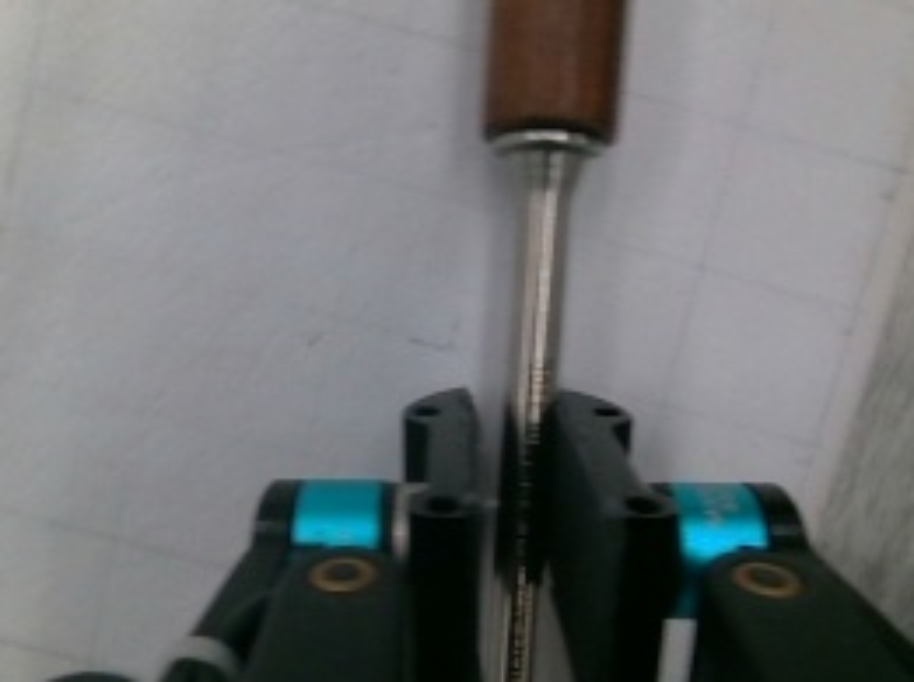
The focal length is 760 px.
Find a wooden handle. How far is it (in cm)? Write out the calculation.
Location: (555, 36)
Opposite edges: (493, 67), (619, 71)
Size in pixels = √((619 − 493)² + (71 − 67)²) = 126 px
Physical size ≈ 1.5 cm
Distance = focal length × physical size ÷ size in pixels = 760 × 1.5 ÷ 126 = 9.0 cm
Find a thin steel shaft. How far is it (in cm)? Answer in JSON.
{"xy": [548, 152], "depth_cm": 8.7}
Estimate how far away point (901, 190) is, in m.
0.104
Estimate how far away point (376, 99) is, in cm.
10.2
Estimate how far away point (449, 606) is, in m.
0.072
